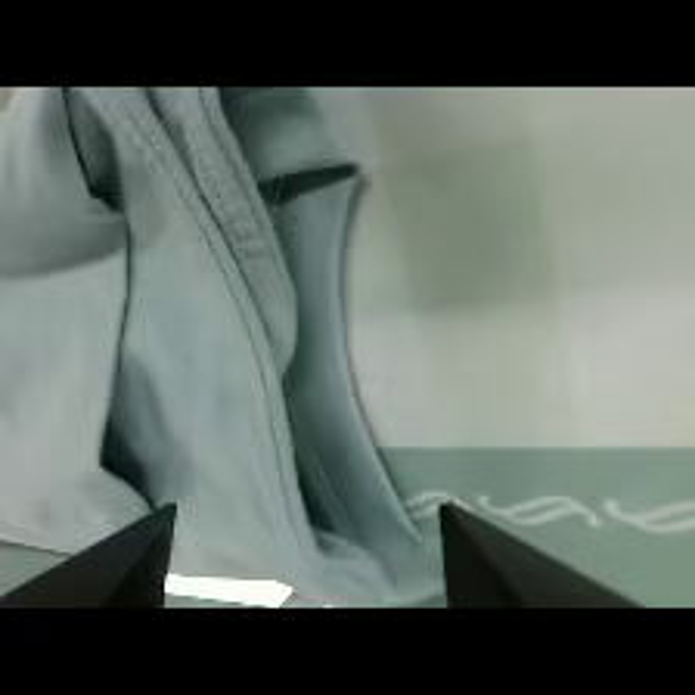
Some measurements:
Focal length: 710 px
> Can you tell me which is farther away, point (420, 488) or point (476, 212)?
point (420, 488)
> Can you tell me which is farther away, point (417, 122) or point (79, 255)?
point (79, 255)
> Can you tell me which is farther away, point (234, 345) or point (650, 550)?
point (234, 345)
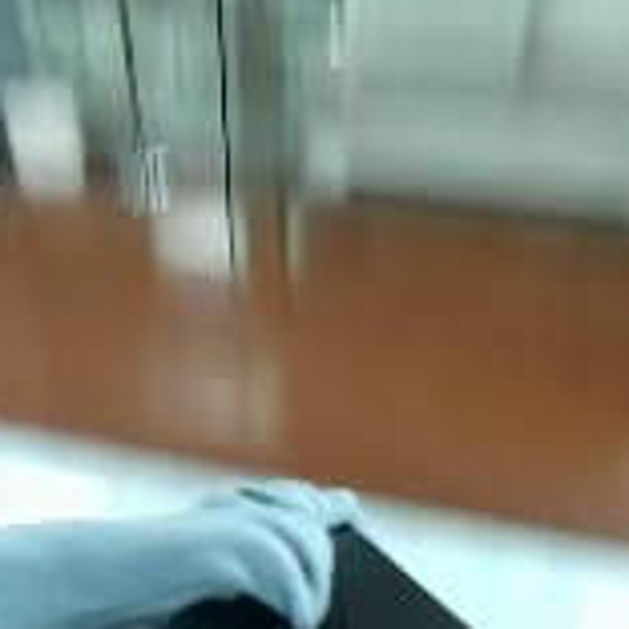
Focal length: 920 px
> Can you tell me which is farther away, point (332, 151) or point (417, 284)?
point (332, 151)
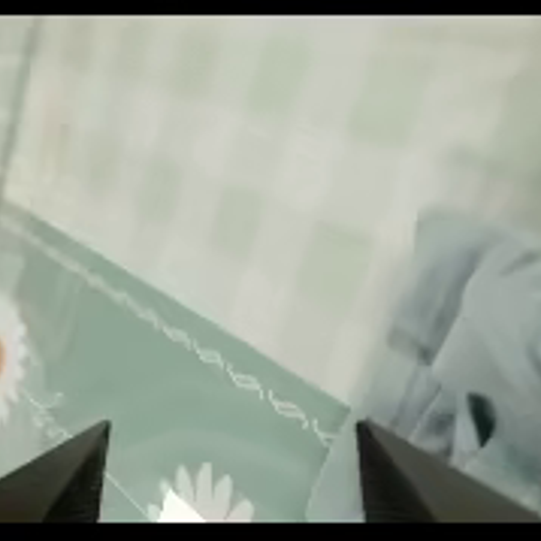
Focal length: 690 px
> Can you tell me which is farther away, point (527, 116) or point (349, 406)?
point (349, 406)
